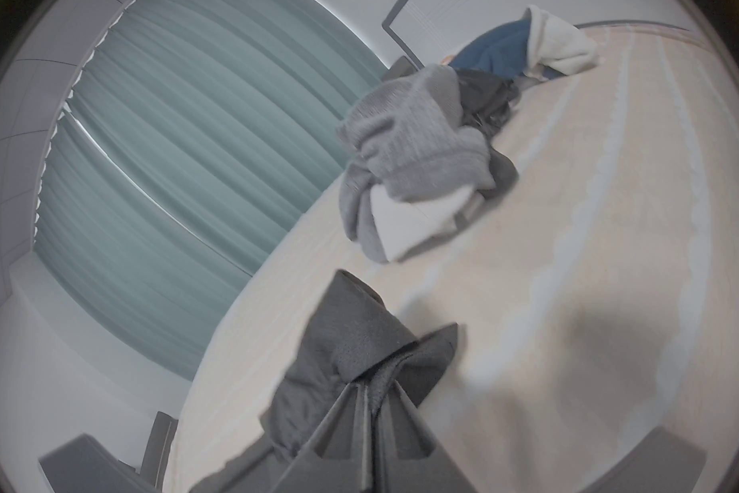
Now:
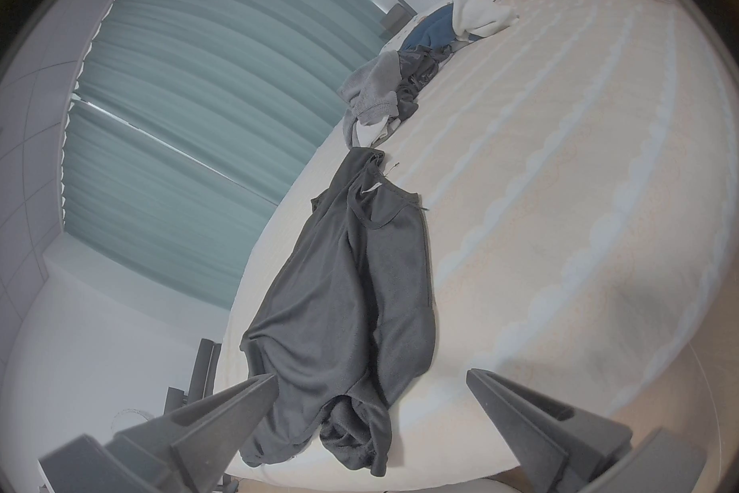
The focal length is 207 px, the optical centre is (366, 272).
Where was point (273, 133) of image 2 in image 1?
[255, 192]
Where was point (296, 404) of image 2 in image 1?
out of view
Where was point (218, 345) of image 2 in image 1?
[175, 422]
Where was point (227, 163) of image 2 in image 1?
[200, 220]
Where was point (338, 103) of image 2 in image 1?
[332, 163]
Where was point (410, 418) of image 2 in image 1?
out of view
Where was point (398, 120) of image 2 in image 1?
[480, 198]
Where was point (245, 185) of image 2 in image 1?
[218, 248]
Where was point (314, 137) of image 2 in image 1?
[301, 202]
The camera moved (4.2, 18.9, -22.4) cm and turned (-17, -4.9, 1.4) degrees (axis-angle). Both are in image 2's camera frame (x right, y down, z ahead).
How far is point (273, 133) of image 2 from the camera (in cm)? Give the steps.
Same point in image 1: (255, 192)
Lens distortion: too large to triangulate
Estimated depth ≈ 126.3 cm
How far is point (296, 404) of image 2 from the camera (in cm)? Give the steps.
Same point in image 1: out of view, so can't triangulate
Estimated depth ≈ 22.8 cm
